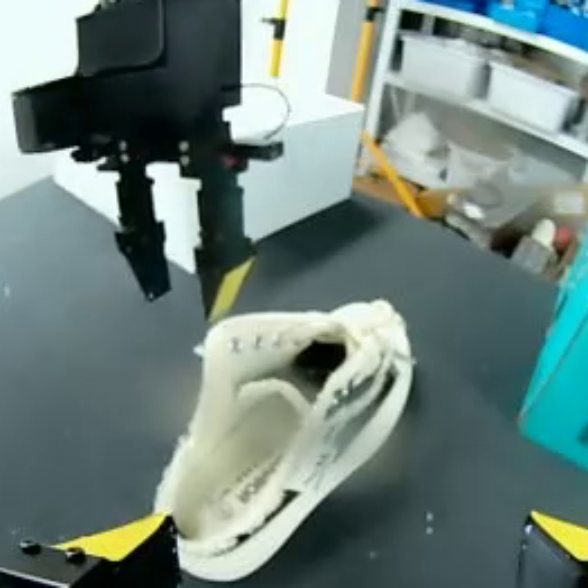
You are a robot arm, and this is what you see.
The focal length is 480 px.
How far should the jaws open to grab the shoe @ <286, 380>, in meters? 0.114 meters.
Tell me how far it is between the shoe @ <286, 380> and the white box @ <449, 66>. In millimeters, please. 2155 millimeters.
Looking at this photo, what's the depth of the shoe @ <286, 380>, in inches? 13.2 inches.
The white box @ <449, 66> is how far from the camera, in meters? 1.905 meters.
